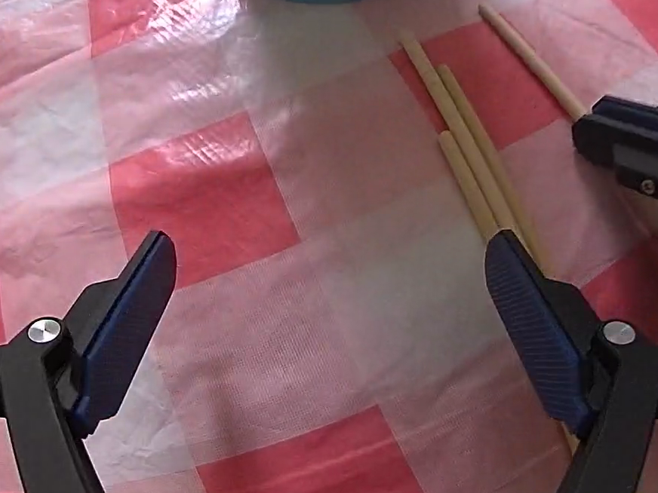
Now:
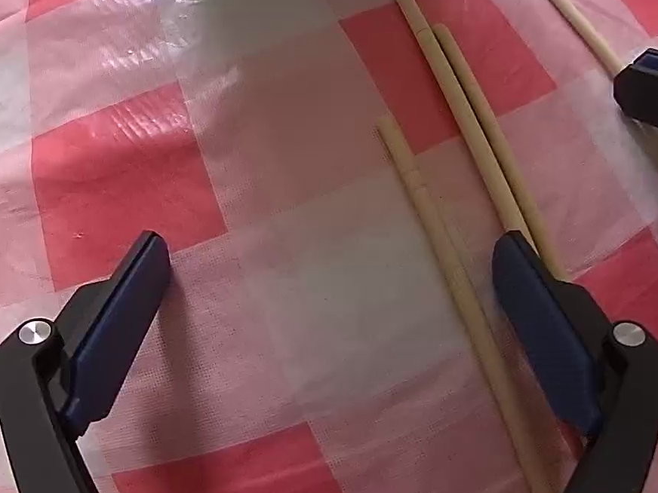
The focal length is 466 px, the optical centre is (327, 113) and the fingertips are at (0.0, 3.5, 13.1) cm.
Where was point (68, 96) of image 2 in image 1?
[141, 126]
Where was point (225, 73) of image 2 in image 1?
[289, 103]
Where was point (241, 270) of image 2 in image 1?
[313, 275]
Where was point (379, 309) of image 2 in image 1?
[435, 303]
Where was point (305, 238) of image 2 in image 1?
[369, 245]
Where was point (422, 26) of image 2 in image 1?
[457, 59]
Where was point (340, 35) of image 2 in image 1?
[389, 67]
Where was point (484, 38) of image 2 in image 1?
[514, 67]
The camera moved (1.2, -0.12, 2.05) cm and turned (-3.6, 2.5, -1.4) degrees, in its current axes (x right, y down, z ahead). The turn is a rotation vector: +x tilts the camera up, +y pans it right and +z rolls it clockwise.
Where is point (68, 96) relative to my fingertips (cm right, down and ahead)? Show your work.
In image 1: (141, 126)
Lens distortion: too large to triangulate
Depth by eye ≈ 14.4 cm
Right of the camera ≈ -9.0 cm
Down from the camera ≈ -0.6 cm
From the fingertips = (right, down, depth) − fingertips = (-9.0, -0.6, 14.4) − (0.0, 3.5, 13.1) = (-9.0, -4.1, 1.3) cm
Would closing now pinch that exact spot? no
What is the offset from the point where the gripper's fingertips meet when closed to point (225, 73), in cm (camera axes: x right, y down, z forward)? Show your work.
In image 1: (289, 103)
Lens distortion: small
Without the rotation = (289, 103) rotated by (3.6, -2.5, 1.4) degrees = (269, 72)
Disparity in x = 269 − 225 = 44 px
Pixels from centre = 269 − 327 = -58 px
Depth = (focal length × move right − pixels from centre × move ahead) ÷ disparity = (466 × 1.2 − (-58) × 2.05) ÷ 44 = (559.2 − (-118.9)) ÷ 44 = 678.1 ÷ 44 = 15.4 cm
Right of the camera = (x − centre x) × depth ÷ focal length = (225 − 327) × 15.4 ÷ 466 = -3.4 cm
Down from the camera = (y − centre y) × depth ÷ focal length = (73 − 113) × 15.4 ÷ 466 = -1.3 cm
From the fingertips = (right, down, depth) − fingertips = (-3.4, -1.3, 15.4) − (0.0, 3.5, 13.1) = (-3.4, -4.8, 2.3) cm
Would closing now pinch that exact spot? no
